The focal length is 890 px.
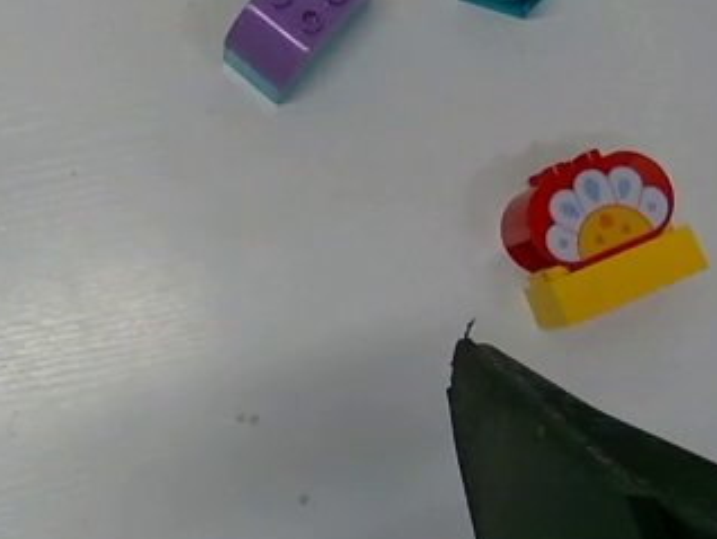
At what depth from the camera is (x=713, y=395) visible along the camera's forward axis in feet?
1.32

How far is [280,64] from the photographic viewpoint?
0.35 m

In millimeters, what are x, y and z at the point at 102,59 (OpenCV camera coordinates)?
(-110, -90, 368)

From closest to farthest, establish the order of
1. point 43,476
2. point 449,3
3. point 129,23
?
point 43,476 < point 129,23 < point 449,3

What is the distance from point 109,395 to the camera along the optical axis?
1.166 feet

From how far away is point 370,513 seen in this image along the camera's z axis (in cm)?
37.1

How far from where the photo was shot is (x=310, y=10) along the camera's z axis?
1.127 feet

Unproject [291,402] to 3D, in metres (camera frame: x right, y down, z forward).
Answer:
(-0.028, 0.055, 0.369)

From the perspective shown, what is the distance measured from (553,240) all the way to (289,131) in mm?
117

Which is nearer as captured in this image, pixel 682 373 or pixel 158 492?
pixel 158 492

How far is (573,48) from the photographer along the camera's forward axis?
40.8 centimetres

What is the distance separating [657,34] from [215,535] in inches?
11.53

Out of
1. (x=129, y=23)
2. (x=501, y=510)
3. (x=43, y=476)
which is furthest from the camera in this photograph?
(x=129, y=23)

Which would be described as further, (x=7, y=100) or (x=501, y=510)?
(x=7, y=100)

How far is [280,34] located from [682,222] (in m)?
0.20

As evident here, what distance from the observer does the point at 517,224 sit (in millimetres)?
373

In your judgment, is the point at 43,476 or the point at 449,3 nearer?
the point at 43,476

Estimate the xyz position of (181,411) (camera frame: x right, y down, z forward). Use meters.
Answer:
(-0.073, 0.059, 0.360)

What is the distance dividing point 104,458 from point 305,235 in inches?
4.90

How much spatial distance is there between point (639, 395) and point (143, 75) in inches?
9.95

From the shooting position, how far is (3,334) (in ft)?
1.15

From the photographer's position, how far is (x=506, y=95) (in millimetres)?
400
